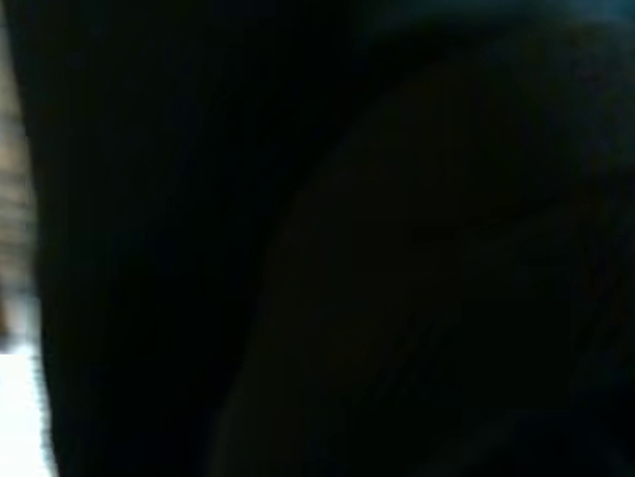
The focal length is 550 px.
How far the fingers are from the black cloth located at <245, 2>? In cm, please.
6.1
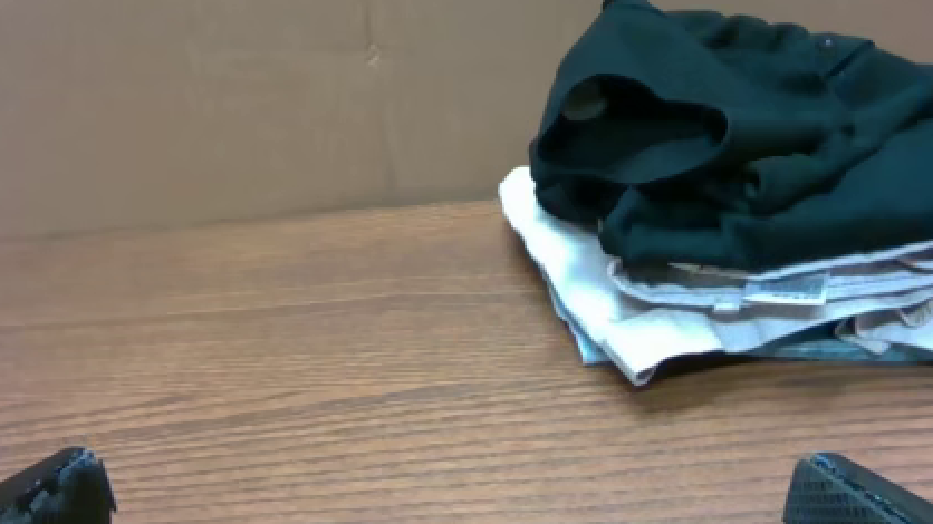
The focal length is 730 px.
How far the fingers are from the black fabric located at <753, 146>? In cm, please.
29.3
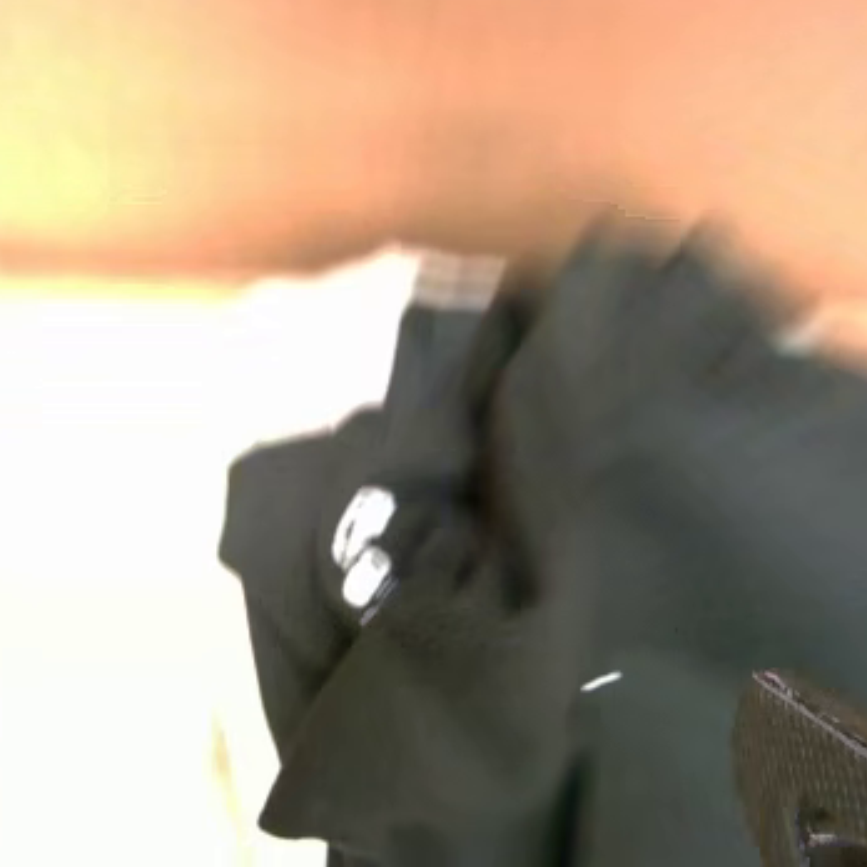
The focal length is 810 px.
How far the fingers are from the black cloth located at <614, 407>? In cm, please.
18.9
